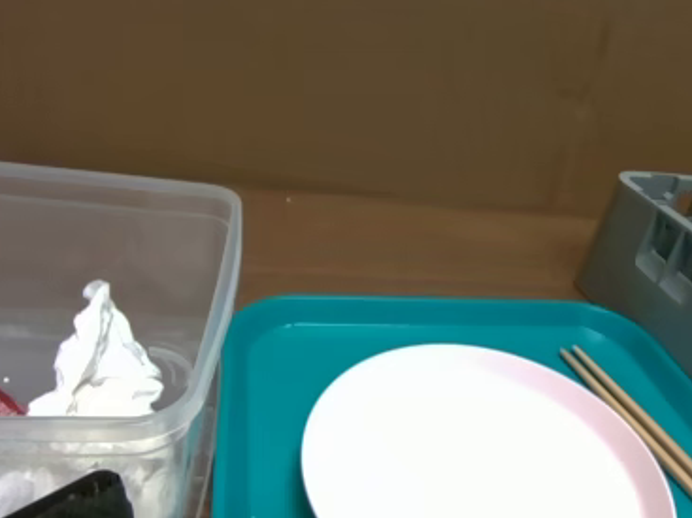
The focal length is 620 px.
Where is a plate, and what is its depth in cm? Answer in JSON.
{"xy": [489, 494], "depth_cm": 31.1}
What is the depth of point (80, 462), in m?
0.19
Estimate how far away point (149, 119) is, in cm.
54.7
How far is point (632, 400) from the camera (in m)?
0.40
